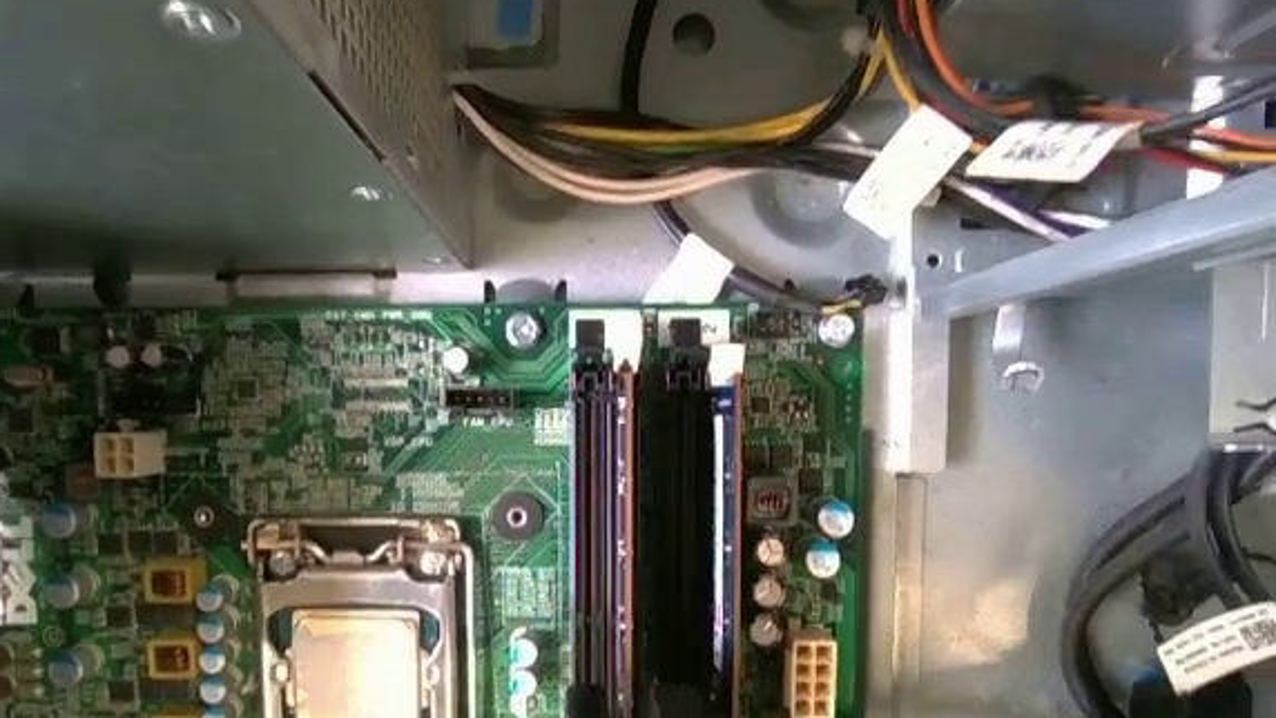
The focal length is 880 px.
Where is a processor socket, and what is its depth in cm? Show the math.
Location: (366, 600)
Edge pixels: (262, 660), (469, 646)
Apparent size = √((469 − 262)² + (660 − 646)²) = 207 px
True size ≈ 4.9 cm
Distance = focal length × true size / apparent size = 880 × 4.9 / 207 = 20.8 cm
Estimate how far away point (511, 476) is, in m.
0.207
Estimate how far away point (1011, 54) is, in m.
0.175
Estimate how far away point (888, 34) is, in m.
0.163
